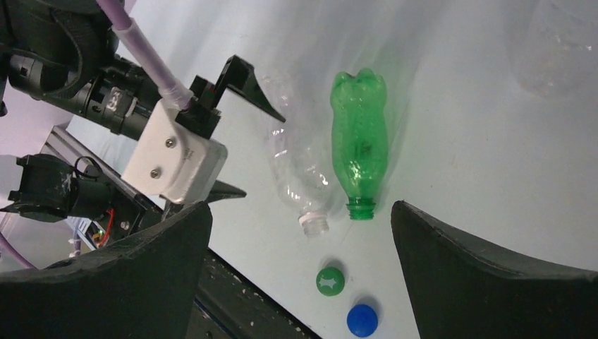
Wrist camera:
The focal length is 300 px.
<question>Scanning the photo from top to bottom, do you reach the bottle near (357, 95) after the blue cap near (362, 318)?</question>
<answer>No.</answer>
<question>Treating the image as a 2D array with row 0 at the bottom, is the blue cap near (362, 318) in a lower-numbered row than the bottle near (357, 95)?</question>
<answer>Yes.</answer>
